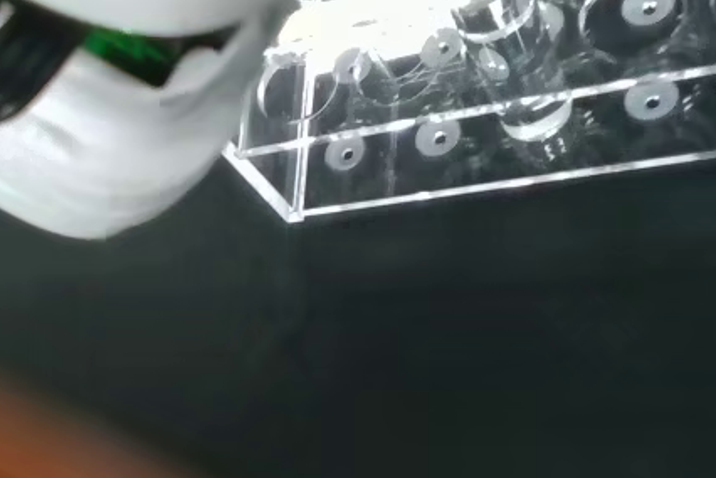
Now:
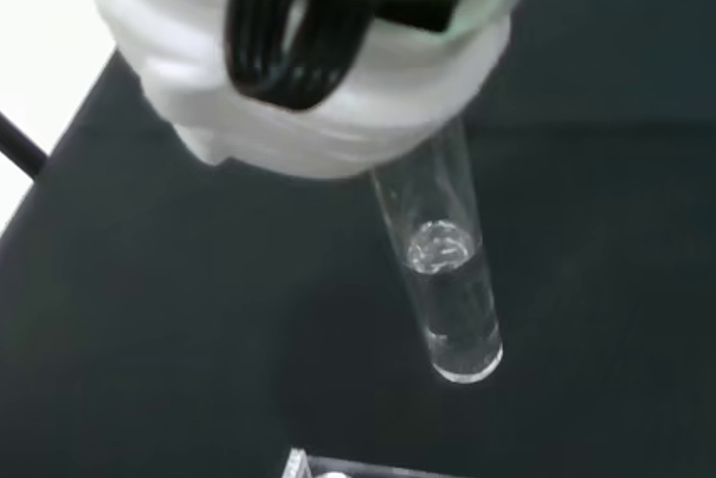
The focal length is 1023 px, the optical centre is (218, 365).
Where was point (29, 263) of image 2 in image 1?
out of view
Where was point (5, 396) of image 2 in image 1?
out of view
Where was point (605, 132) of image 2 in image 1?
out of view
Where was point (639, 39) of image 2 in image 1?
out of view
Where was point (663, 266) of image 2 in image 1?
out of view
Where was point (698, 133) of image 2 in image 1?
out of view
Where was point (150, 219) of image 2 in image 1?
out of view
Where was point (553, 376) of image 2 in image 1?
out of view
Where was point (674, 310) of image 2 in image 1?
out of view
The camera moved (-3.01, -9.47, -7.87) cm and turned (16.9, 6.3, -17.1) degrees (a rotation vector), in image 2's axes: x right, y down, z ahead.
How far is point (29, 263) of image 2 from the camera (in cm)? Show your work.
Match in image 1: out of view, so can't triangulate
Estimated depth ~ 56.2 cm
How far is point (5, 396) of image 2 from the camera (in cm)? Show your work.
Match in image 1: out of view, so can't triangulate
Estimated depth ~ 49.9 cm
